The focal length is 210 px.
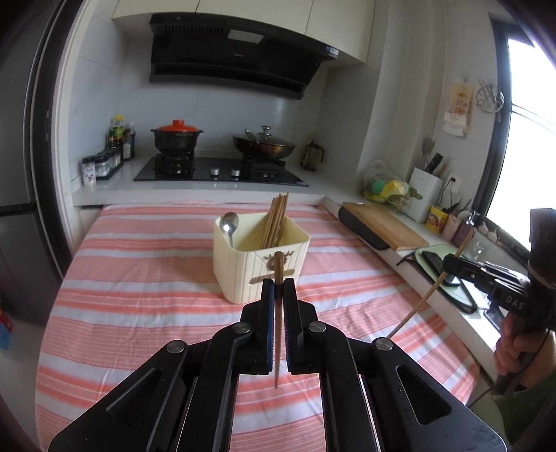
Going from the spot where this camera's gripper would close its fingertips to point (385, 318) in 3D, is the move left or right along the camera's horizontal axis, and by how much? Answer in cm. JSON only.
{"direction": "right", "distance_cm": 24.7}

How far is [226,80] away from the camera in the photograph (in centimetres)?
91.9

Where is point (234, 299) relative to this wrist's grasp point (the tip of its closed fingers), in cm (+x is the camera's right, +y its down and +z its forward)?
(-7.8, 9.4, 25.2)

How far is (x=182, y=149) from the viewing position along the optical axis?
0.84 metres

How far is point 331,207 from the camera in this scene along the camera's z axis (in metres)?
0.87

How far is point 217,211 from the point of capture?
0.70 m

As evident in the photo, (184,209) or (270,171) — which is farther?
(270,171)

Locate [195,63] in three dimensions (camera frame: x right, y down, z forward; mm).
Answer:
(-404, -830, 773)

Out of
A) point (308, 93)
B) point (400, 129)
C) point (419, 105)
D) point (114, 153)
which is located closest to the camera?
point (114, 153)

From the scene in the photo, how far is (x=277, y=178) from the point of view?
968mm

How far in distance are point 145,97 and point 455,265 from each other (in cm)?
138.7

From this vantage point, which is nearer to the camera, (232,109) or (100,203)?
(100,203)

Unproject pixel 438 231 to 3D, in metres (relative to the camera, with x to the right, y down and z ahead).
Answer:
(0.798, 0.008, 0.837)

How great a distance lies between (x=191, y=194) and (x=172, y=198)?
0.230 ft

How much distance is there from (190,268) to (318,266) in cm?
31.3

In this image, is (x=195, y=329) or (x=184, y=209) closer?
(x=195, y=329)

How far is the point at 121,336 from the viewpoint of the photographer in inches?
10.02

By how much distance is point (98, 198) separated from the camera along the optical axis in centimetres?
55.9

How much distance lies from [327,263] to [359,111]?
87.3 centimetres

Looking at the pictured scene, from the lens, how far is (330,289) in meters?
0.47

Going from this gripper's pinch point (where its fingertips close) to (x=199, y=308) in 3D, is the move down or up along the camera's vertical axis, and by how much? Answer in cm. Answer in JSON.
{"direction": "down", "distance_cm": 10.9}

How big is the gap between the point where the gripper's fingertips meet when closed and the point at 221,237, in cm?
25.5

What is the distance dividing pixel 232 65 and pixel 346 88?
65.1 centimetres

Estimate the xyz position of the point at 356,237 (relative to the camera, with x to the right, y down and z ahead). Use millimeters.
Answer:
(289, 28, 735)

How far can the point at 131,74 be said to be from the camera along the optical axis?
0.75 meters

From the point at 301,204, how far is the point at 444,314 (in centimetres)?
67.5

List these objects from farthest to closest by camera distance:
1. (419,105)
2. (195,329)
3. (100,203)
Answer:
1. (419,105)
2. (100,203)
3. (195,329)
